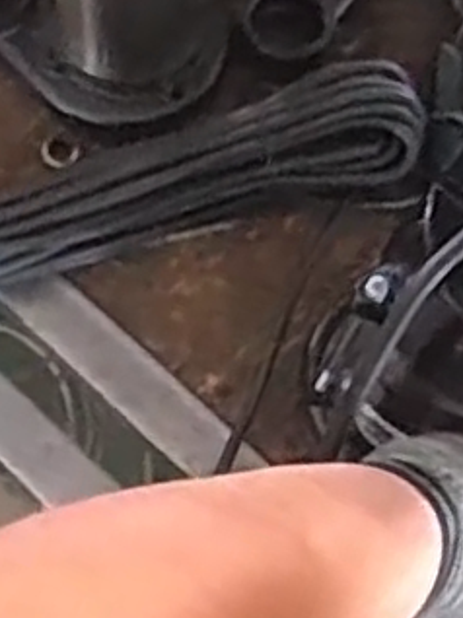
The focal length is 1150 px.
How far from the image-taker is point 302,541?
1.116 ft

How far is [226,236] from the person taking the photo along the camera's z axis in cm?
68.0

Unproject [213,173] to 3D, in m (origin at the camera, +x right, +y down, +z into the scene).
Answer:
(-0.011, -0.077, 0.660)

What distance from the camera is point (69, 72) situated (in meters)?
0.685

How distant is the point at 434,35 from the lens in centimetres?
72.3

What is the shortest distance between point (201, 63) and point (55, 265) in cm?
14.8

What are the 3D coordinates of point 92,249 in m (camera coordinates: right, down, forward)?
(-0.079, -0.034, 0.653)

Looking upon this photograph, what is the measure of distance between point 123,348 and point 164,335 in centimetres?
2.5

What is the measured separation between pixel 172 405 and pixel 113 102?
186mm

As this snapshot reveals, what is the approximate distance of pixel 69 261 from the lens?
651mm

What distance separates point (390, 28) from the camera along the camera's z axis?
0.728 meters

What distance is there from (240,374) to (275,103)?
0.158 meters

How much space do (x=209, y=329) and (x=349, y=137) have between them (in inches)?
5.37

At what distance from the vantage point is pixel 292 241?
693 mm

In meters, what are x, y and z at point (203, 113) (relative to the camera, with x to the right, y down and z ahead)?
(-0.018, -0.120, 0.709)

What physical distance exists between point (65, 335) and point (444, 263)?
1.041 feet

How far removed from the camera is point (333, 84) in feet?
2.231

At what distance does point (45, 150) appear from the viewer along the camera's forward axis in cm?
68.9
